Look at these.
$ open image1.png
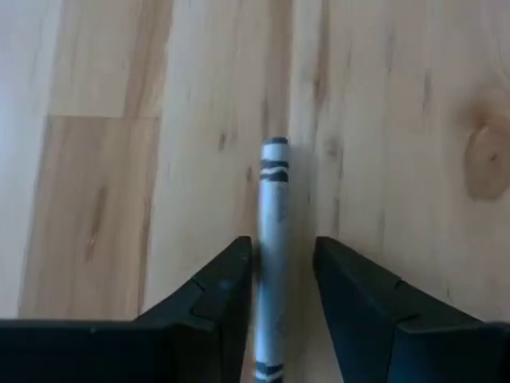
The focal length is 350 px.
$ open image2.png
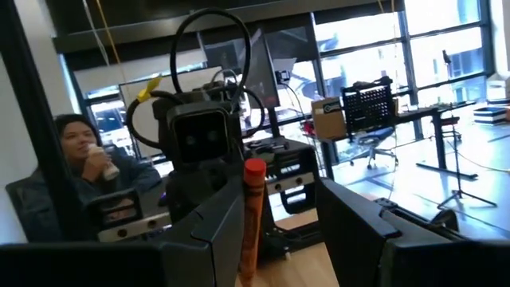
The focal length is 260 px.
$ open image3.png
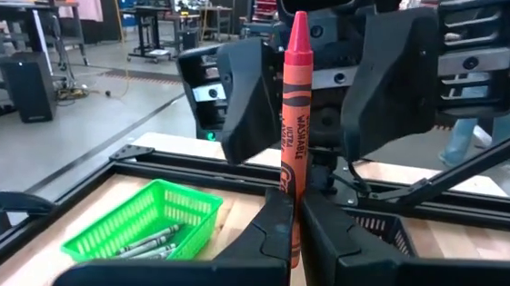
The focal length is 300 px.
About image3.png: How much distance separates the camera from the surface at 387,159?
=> 248.8 cm.
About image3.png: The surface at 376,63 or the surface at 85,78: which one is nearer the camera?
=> The surface at 376,63.
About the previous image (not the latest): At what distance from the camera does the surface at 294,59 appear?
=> 350.8 cm.
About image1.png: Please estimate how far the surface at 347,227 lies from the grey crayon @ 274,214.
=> 2.5 cm.
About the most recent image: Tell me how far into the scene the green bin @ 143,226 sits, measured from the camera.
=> 40.8 cm.
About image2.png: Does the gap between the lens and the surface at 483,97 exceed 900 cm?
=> No.
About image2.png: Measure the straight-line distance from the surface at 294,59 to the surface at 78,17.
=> 269.6 cm.
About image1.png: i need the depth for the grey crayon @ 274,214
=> 10.6 cm.
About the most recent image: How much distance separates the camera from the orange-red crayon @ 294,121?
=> 8.6 cm.
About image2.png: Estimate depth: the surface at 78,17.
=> 303.9 cm.
